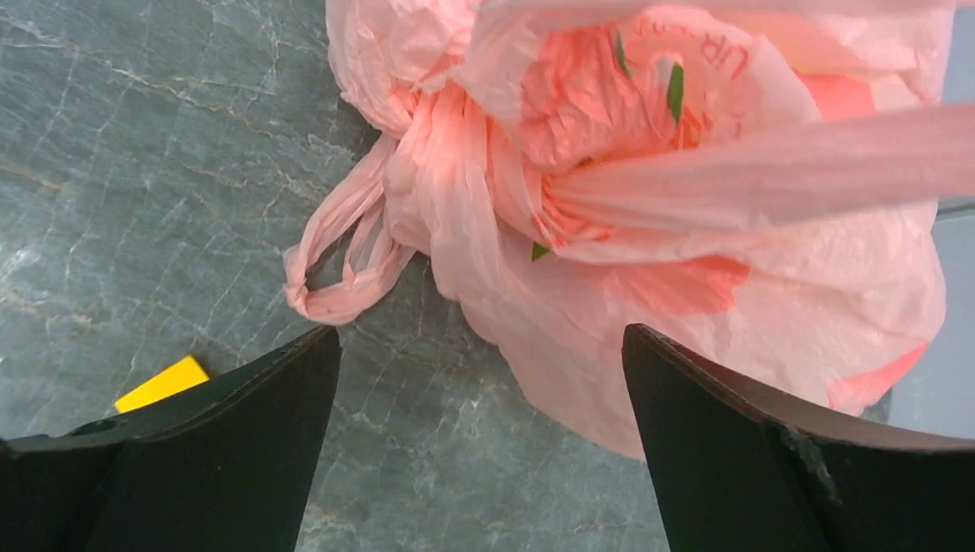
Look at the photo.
Q: How far laterally do the gripper fingers have to travel to be aligned with the yellow toy block at (170, 376)?
A: 4.1 in left
Q: Give me the range from the camera to the bag at (726, 215).
A: Approximately 4.5 in
Q: Based on this wrist cam shot, is the bag at (726, 215) left of where the TCP is now? (yes/no)
A: No
